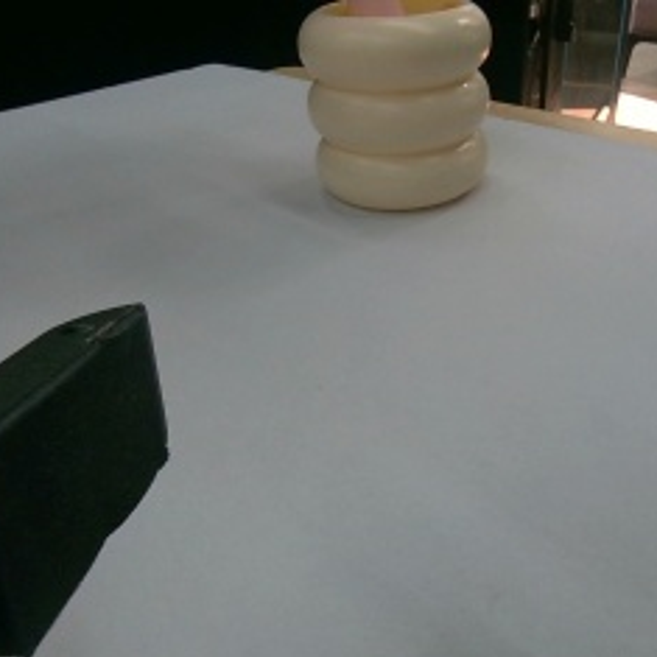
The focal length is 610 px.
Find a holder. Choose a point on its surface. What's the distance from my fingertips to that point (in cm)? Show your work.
Where the fingertips would meet: pixel (466, 370), depth ~ 11.2 cm
Holder: pixel (395, 104), depth ~ 31.1 cm
Forward = object depth - fingertip depth = 31.1 - 11.2 = 19.9 cm
Right of the fingertips ~ -2.0 cm
Down from the fingertips ~ -12.4 cm
Total distance = sqrt(forward**2 + right**2 + down**2) = sqrt(19.9**2 + (-2.0)**2 + (-12.4)**2) = 23.5 cm
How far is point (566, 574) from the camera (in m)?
0.16
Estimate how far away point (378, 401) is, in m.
0.22
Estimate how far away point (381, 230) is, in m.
0.33
